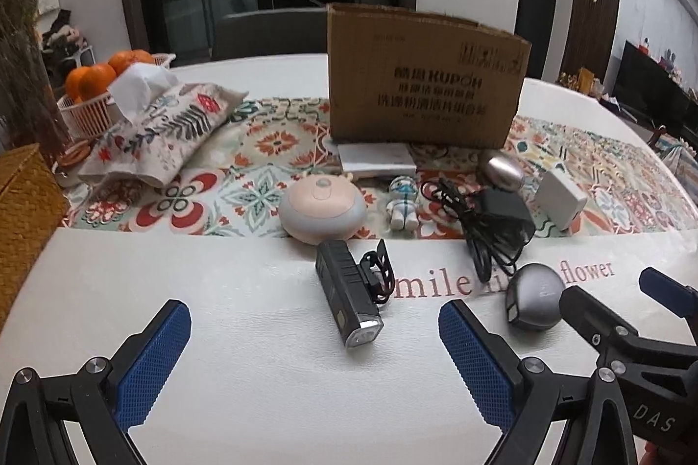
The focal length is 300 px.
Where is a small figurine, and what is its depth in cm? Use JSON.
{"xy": [402, 200], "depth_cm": 24.6}
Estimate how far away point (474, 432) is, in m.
0.13
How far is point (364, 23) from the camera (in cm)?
24.1
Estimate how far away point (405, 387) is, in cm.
15.6
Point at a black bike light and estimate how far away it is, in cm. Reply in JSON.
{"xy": [350, 293], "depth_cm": 17.5}
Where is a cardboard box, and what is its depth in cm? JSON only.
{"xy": [426, 80], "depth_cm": 27.8}
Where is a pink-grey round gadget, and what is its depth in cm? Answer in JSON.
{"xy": [323, 207], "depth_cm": 22.3}
